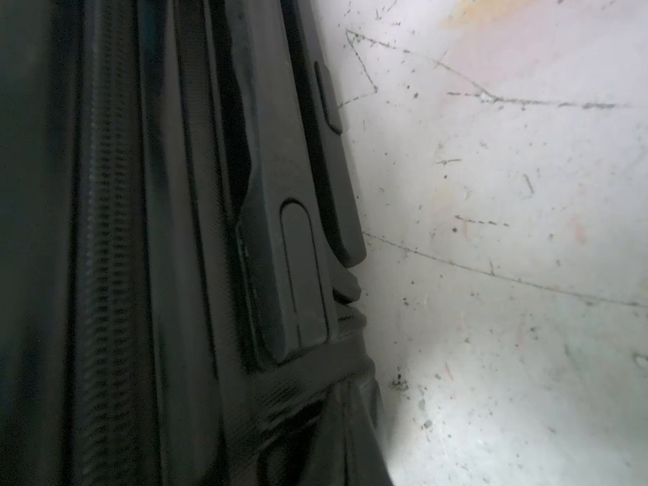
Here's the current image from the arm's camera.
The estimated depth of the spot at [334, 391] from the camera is 3.5 in.
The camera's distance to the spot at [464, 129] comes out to 4.9 in.
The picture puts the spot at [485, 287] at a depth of 4.6 in.
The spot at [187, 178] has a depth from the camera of 3.4 in.
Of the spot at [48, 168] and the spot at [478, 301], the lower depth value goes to the spot at [48, 168].
